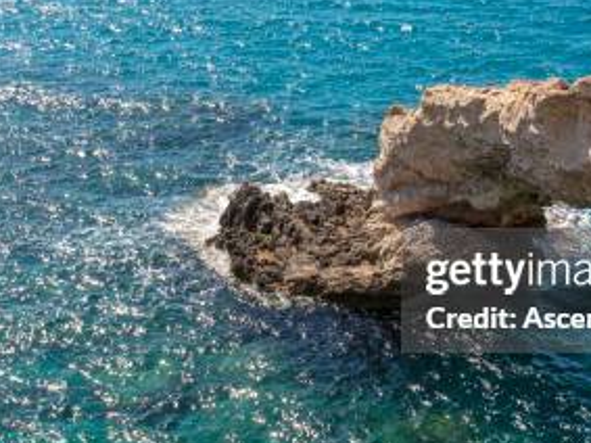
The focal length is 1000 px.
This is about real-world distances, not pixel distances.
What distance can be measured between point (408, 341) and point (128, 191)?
14806 mm

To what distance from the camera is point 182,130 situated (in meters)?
46.2

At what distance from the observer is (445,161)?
99.7 feet

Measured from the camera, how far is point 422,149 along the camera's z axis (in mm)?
30615

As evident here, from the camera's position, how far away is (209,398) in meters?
28.5

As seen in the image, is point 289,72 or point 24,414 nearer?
point 24,414

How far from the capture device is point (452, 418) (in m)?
27.6

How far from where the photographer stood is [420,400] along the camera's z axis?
28.4 meters

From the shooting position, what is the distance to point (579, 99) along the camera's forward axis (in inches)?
1006

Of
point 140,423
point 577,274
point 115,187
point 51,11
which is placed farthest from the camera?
point 51,11

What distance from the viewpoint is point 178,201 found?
130 ft

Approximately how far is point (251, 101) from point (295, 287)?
18.4m

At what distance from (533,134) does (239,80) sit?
2711cm

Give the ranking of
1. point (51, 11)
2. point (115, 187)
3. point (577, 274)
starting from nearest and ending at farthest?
point (577, 274)
point (115, 187)
point (51, 11)

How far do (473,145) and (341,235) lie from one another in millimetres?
6828

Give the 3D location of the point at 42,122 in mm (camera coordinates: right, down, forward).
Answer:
(-11845, -4652, 46707)

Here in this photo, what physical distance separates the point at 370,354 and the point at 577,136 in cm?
908

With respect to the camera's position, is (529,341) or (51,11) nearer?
(529,341)

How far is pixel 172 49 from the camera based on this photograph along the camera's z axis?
186 ft

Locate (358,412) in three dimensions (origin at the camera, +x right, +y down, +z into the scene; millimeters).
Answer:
(1711, 5205, 27941)

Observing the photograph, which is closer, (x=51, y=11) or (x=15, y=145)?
(x=15, y=145)

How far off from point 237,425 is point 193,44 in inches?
1343

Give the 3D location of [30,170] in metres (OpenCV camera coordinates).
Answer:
(-11.16, -2.16, 42.07)
